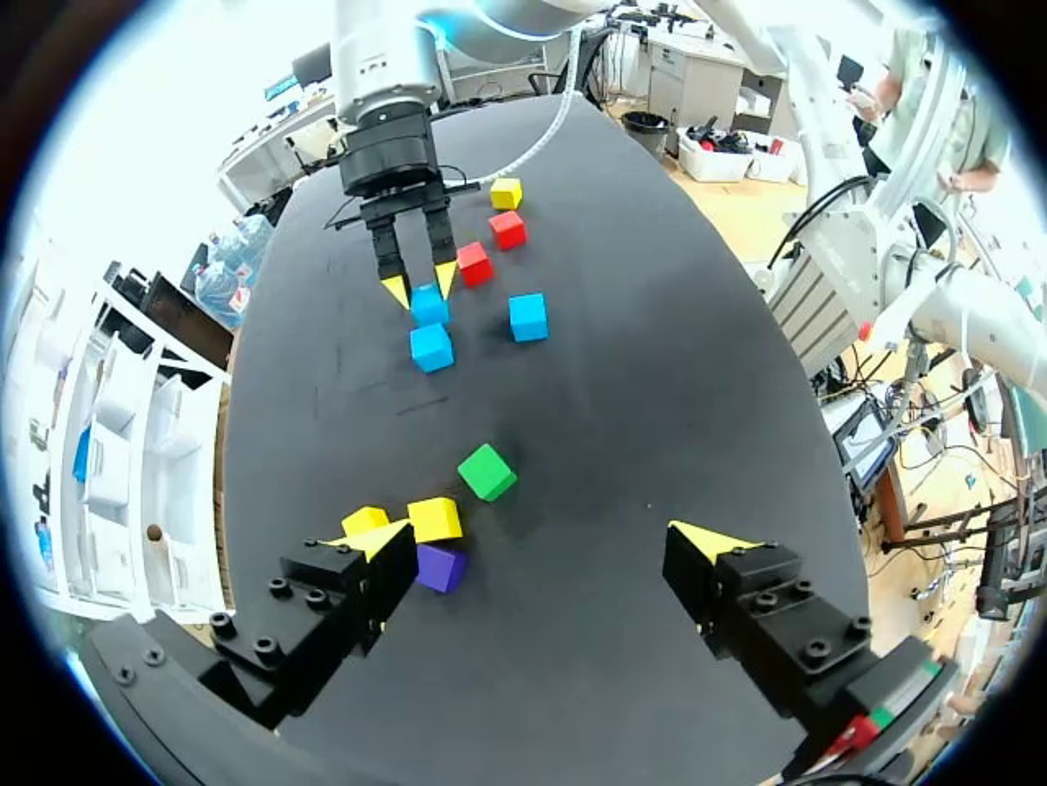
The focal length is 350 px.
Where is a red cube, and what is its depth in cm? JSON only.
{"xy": [511, 230], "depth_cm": 33.6}
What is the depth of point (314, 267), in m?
0.402
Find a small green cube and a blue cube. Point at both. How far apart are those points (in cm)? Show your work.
Small green cube: pixel (488, 475), depth ≈ 24.6 cm
Blue cube: pixel (529, 320), depth ≈ 28.9 cm
Gap across the image ≈ 12.7 cm
Depth gap = 28.9 - 24.6 = 4.3 cm
Distance = √(gap across the image² + depth gap²) = √(12.7² + 4.3²) = 13.4 cm
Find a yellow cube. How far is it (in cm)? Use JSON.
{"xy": [507, 189], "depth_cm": 36.0}
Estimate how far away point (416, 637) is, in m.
0.227
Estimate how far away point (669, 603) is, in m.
0.221
